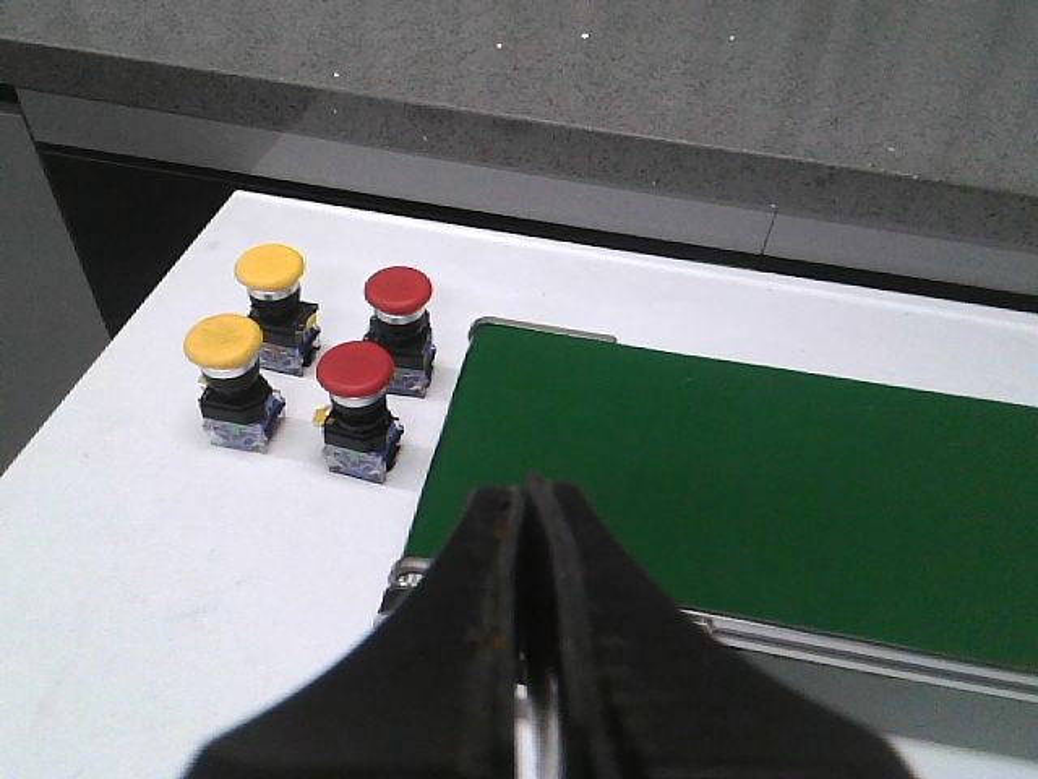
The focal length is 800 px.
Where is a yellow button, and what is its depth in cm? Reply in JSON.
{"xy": [224, 341], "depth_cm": 40.6}
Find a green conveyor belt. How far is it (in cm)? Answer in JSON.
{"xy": [840, 507], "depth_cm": 36.3}
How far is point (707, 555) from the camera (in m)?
0.34
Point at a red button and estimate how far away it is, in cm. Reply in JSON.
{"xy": [354, 369], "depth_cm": 39.9}
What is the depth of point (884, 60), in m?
0.66
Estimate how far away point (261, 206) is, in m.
0.62
